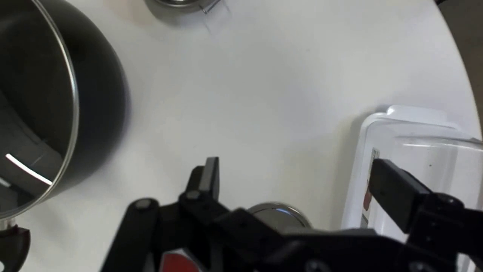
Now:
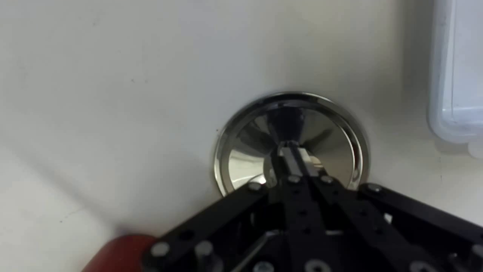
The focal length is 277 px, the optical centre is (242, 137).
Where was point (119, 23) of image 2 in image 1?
[211, 150]
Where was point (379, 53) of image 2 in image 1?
[330, 198]
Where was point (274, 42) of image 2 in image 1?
[282, 179]
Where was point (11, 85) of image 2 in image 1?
[146, 161]
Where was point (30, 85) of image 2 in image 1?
[156, 164]
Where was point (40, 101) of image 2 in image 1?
[158, 173]
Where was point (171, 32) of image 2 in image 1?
[235, 161]
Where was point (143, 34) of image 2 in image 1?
[221, 158]
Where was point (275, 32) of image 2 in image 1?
[284, 175]
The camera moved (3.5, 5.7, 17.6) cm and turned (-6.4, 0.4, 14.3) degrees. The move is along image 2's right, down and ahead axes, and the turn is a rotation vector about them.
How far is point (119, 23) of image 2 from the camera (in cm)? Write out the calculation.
In image 1: (211, 150)
Lens distortion: small
Without the rotation = (211, 150) rotated by (6.4, -0.4, -14.3) degrees = (209, 127)
Disparity in y = 127 − 23 = 104 px
Pixels from centre = 127 − 137 = -10 px
Depth = (focal length × move down − pixels from centre × move ahead) / disparity = (277 × 5.7 − (-10) × 17.6) / 104 = (1578.9 − (-176)) / 104 = 1754.9 / 104 = 16.9 cm
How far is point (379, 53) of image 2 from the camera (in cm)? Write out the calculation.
In image 1: (330, 198)
Lens distortion: small
Without the rotation = (330, 198) rotated by (6.4, -0.4, -14.3) degrees = (335, 144)
Disparity in y = 144 − 53 = 91 px
Pixels from centre = 144 − 137 = 7 px
Depth = (focal length × move down − pixels from centre × move ahead) / disparity = (277 × 5.7 − 7 × 17.6) / 91 = (1578.9 − 123.2) / 91 = 1455.7 / 91 = 16.0 cm
